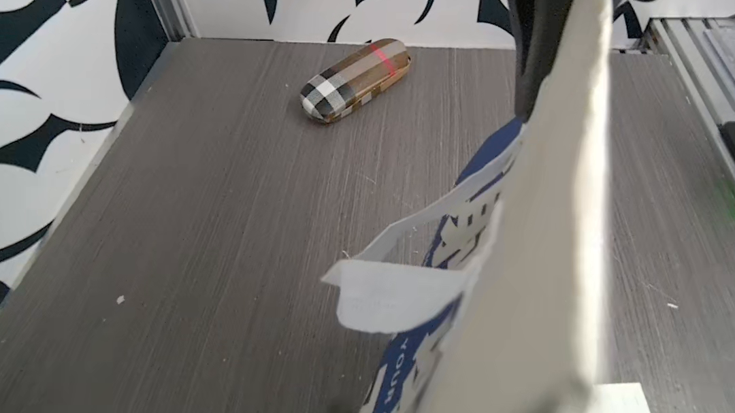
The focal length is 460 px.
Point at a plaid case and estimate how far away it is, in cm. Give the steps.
Location: (355, 88)
Opposite edges: (343, 59), (368, 101)
Span in pixels = sqrt((368 - 343)**2 + (101 - 59)**2) = 49 px
Real span ~ 5.9 cm
Distance from the camera = focal length * real span / span in pixels = 460 * 5.9 / 49 = 55.4 cm
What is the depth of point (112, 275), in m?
0.44
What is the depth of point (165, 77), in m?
0.64
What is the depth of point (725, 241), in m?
0.45
